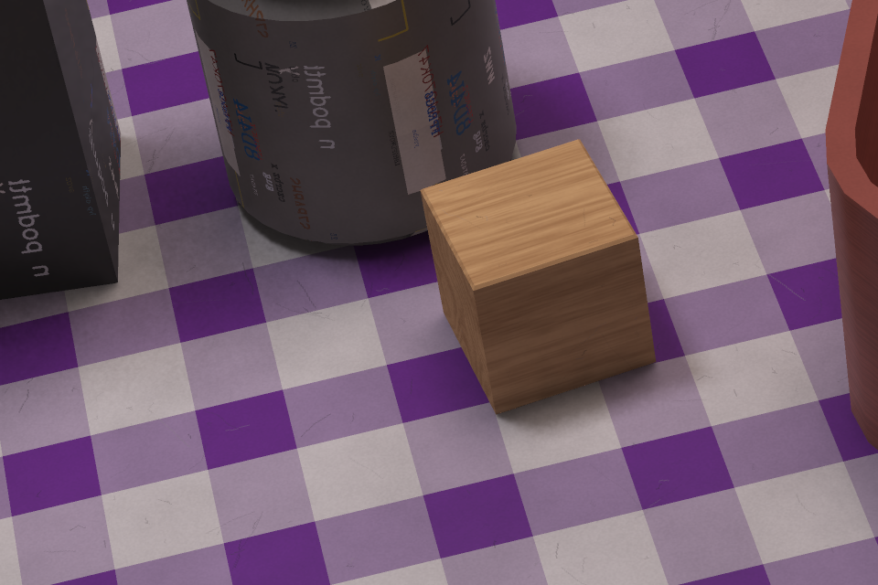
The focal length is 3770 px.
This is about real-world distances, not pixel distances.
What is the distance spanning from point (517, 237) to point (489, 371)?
0.036 m

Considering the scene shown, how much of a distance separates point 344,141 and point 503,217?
6.0 cm

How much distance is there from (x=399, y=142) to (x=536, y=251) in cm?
7.0

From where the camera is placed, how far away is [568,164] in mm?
981

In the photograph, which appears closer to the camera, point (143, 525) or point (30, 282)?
point (143, 525)

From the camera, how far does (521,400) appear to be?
978 mm

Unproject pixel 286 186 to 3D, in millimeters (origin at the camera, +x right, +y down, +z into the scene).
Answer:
(-41, -29, 1024)

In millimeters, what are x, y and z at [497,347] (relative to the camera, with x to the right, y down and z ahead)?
(15, 14, 964)

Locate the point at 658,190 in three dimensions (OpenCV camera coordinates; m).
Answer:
(0.060, -0.028, 1.038)

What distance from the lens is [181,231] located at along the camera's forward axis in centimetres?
105.5

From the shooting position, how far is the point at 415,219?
102.8 centimetres

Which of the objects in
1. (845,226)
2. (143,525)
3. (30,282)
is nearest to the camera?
(845,226)

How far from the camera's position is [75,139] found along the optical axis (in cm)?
100.7

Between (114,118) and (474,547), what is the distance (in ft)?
0.677

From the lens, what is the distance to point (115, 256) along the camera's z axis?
3.424 ft

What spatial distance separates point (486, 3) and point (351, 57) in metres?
0.047

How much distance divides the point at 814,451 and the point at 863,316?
0.156ft

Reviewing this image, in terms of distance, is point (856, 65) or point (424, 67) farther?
point (424, 67)

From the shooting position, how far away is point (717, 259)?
1013mm

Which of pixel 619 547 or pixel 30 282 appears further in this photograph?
pixel 30 282

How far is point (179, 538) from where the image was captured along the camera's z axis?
0.961 meters

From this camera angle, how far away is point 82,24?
1044 mm

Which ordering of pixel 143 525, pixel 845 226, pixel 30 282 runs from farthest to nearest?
pixel 30 282 → pixel 143 525 → pixel 845 226
